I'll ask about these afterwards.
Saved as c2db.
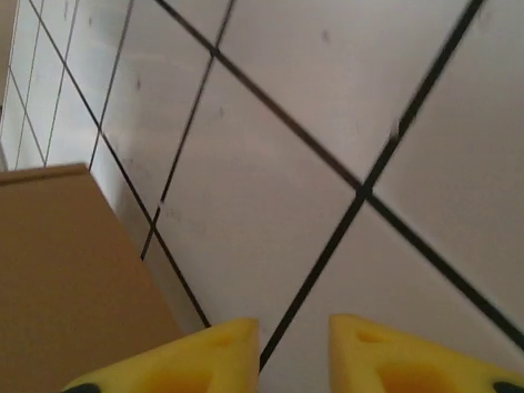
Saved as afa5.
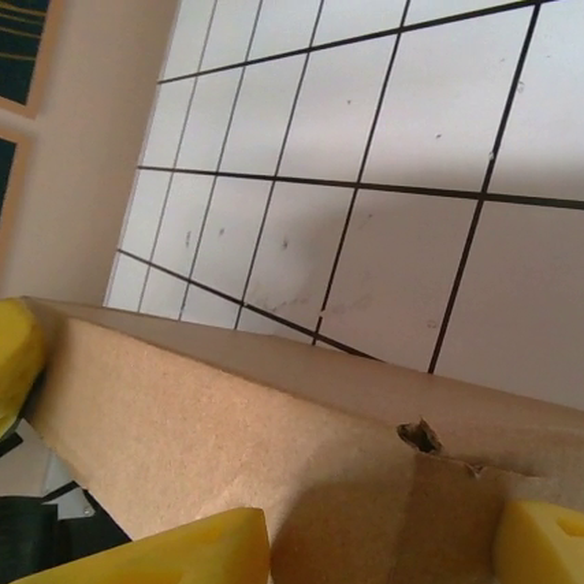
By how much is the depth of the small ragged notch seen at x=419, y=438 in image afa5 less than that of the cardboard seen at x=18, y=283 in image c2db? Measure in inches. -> 4.2 inches.
